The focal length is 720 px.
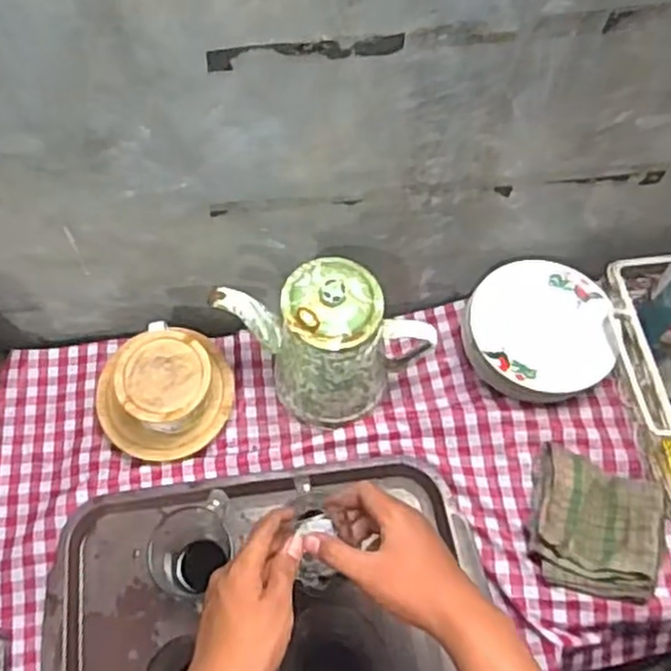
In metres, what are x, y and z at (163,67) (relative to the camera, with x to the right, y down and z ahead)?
(-0.130, -0.204, 0.517)

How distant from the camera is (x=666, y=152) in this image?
2.292 ft

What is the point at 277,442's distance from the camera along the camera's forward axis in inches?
33.03

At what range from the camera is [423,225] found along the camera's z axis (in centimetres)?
75.5

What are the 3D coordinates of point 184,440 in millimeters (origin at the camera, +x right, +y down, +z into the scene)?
(-168, 116, 796)

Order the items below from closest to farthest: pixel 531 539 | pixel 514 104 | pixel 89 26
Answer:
1. pixel 89 26
2. pixel 514 104
3. pixel 531 539

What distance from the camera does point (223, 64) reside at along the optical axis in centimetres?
51.9

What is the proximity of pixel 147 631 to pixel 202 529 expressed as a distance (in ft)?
0.47

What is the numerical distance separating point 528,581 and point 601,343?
0.25 meters

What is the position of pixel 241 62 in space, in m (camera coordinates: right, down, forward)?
(-0.071, -0.208, 0.523)

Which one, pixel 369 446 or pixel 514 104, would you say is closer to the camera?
pixel 514 104

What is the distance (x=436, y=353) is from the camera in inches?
34.30

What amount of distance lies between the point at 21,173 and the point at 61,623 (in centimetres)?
45.0

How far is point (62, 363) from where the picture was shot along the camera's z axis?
2.818ft

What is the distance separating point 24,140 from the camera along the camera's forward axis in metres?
0.57

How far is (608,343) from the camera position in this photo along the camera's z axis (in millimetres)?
782

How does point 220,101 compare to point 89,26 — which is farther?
point 220,101

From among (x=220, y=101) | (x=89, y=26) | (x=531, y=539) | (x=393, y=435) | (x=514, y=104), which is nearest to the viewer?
(x=89, y=26)

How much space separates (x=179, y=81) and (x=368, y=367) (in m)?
0.35

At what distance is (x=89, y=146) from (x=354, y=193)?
254mm

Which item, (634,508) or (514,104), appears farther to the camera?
(634,508)

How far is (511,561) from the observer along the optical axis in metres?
0.77

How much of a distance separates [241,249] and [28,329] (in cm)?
30.8
